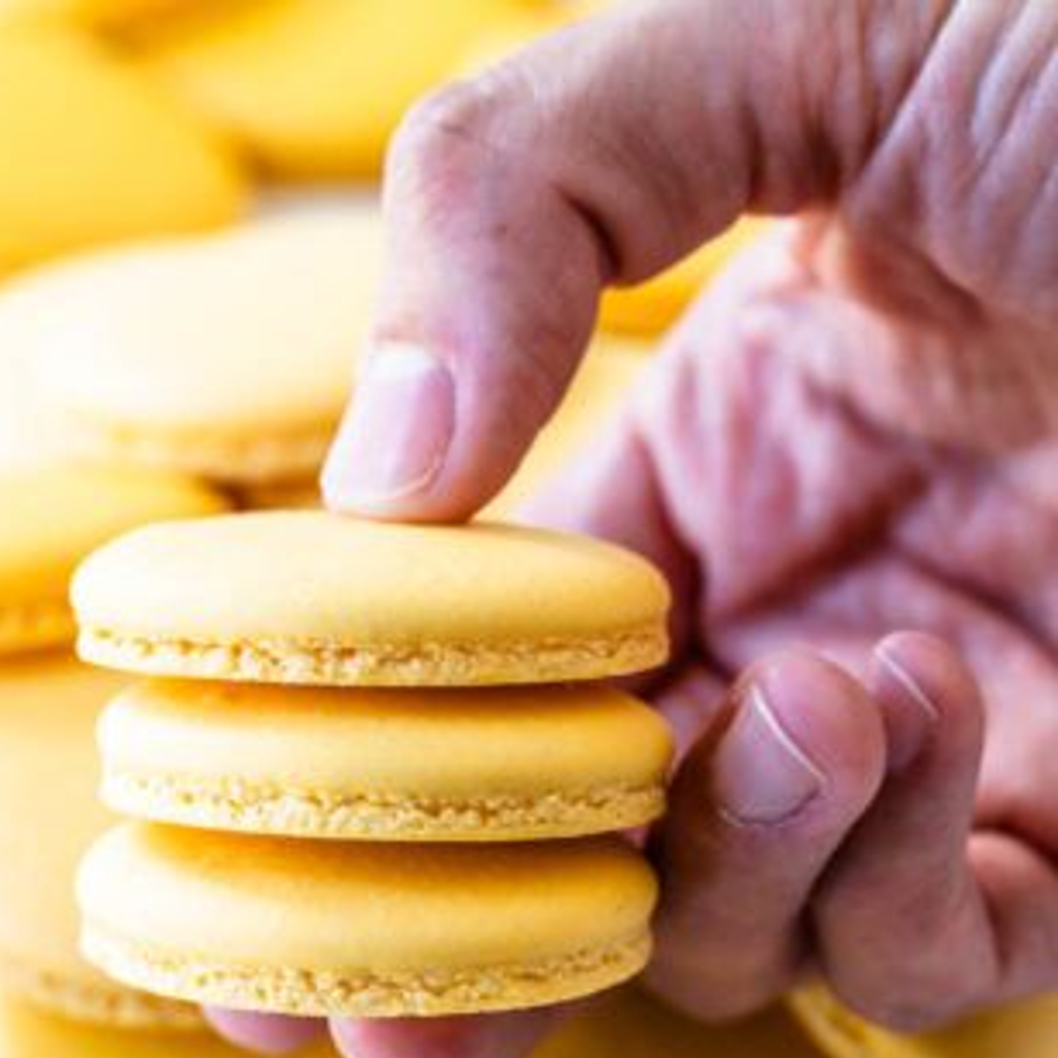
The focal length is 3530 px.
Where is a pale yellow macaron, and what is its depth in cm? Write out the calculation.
Pixel: (370, 604)
Opposite edges: (74, 597), (666, 604)
Apparent size = sqrt((666 - 74)**2 + (604 - 597)**2) = 592 px
Actual size ~ 4.6 cm
Distance = focal length * actual size / apparent size = 3530 * 4.6 / 592 = 27.4 cm
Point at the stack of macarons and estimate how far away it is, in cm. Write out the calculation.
Pixel: (370, 766)
Opposite edges: (108, 753), (666, 773)
Apparent size = sqrt((666 - 108)**2 + (773 - 753)**2) = 558 px
Actual size ~ 4.3 cm
Distance = focal length * actual size / apparent size = 3530 * 4.3 / 558 = 27.2 cm
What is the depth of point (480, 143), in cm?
30.7
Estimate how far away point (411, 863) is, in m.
0.28
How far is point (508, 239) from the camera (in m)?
0.30
